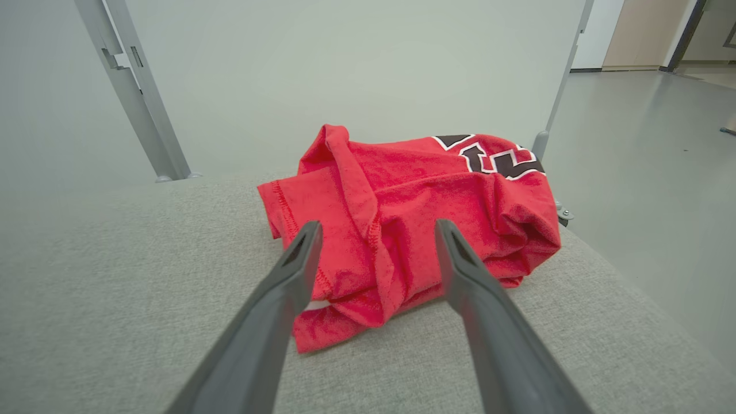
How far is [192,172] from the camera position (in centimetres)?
64.4

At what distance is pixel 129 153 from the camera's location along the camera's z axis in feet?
1.955

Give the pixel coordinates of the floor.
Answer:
(662, 144)

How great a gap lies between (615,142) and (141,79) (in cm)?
208.8

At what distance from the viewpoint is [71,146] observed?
0.560 meters

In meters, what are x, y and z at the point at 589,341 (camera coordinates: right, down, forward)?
(0.142, 0.087, 0.177)

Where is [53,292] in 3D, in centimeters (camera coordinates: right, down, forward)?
(-23.7, 6.6, 20.2)

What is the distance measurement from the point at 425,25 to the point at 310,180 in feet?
1.745

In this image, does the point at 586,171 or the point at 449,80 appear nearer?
the point at 449,80

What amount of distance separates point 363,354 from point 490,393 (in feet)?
0.390

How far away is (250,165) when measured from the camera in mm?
663

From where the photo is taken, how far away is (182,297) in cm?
19.9

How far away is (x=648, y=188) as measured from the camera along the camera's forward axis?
1209 mm

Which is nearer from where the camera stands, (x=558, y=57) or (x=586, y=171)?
(x=558, y=57)

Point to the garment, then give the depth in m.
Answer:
(414,189), 0.193 m

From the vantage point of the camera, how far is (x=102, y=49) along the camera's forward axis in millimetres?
489

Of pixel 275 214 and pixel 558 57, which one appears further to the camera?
pixel 558 57

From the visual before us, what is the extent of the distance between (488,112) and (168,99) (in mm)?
725

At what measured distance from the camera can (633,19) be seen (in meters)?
2.417
